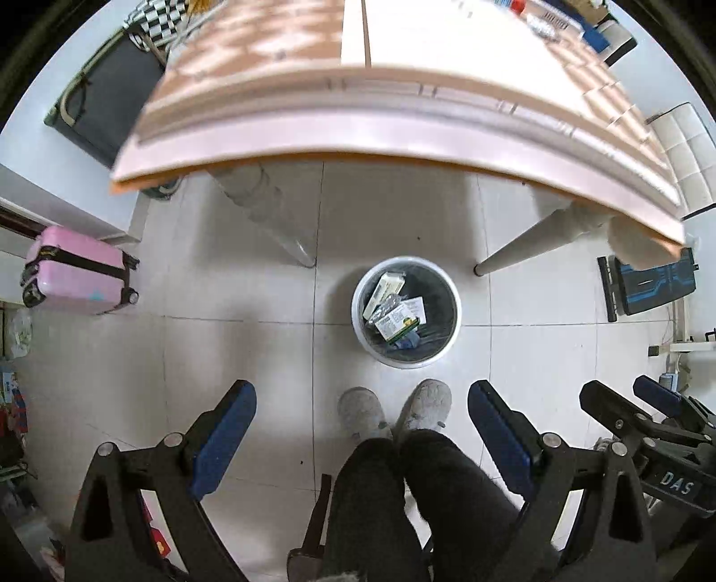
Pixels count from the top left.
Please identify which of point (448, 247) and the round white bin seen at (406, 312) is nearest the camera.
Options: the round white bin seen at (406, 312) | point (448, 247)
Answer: the round white bin seen at (406, 312)
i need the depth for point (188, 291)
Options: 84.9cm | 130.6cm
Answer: 84.9cm
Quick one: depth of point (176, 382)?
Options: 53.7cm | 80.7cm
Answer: 80.7cm
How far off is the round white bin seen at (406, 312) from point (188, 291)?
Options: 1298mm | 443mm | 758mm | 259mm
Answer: 758mm
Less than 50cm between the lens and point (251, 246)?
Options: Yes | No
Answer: No
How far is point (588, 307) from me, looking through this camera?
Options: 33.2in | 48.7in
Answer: 33.2in
